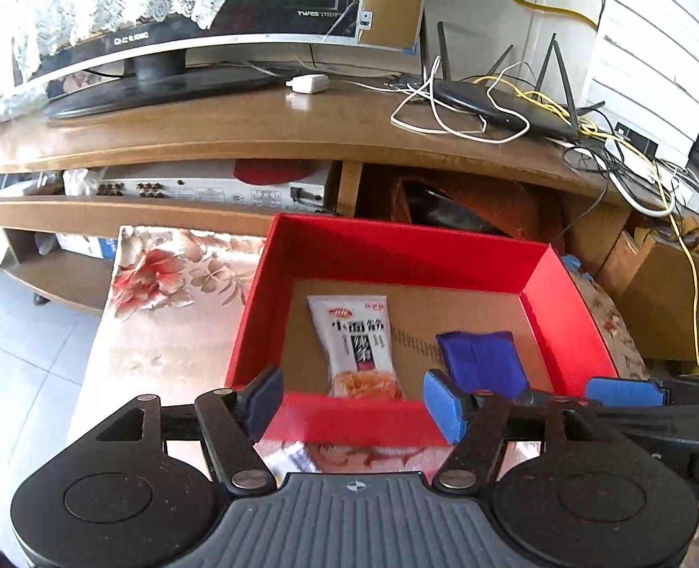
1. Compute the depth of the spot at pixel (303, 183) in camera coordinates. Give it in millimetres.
371 mm
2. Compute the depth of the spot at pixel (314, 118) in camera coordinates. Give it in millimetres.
354 mm
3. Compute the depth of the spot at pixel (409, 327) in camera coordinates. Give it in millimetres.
316 mm
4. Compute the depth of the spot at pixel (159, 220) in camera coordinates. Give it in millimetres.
350 mm
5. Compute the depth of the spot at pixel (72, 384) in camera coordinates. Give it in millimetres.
473 mm
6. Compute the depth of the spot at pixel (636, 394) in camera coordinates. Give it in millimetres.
142 mm
